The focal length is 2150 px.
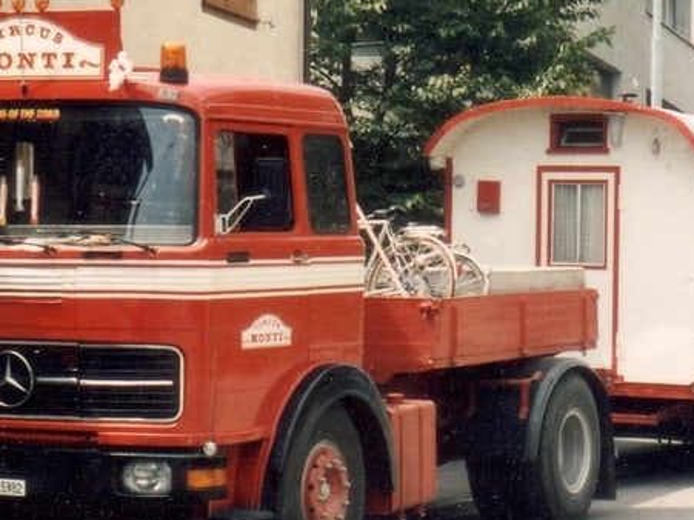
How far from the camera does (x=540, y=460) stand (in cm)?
1407

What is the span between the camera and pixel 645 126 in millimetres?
17265

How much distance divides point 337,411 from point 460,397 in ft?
8.62

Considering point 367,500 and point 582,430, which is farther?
point 582,430

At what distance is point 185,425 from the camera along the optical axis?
10.5 m

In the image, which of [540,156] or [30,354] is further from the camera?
[540,156]

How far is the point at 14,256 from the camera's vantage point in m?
10.7

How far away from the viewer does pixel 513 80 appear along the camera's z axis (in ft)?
83.2

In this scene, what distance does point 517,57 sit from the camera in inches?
1006

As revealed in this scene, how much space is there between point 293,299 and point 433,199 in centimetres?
1329

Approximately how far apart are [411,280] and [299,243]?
1.99 metres

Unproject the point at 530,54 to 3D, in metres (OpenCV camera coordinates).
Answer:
(2.17, -2.44, 25.57)

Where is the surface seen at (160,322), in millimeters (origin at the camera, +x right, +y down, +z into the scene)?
(-904, 304, 10548)

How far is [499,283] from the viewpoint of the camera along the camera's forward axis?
13982 millimetres

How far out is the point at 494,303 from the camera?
45.1ft

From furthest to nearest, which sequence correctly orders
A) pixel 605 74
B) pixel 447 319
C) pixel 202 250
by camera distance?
pixel 605 74 → pixel 447 319 → pixel 202 250

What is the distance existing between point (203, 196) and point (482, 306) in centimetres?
326

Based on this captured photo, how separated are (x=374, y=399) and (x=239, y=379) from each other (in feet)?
4.35

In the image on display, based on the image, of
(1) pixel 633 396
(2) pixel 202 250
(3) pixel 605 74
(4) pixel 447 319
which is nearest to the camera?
(2) pixel 202 250

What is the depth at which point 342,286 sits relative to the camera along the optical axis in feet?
39.1

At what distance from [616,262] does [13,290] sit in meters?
7.73

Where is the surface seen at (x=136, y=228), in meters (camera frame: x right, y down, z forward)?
(-1.04, -0.15, 10.73)

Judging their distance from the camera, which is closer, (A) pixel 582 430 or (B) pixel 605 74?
(A) pixel 582 430
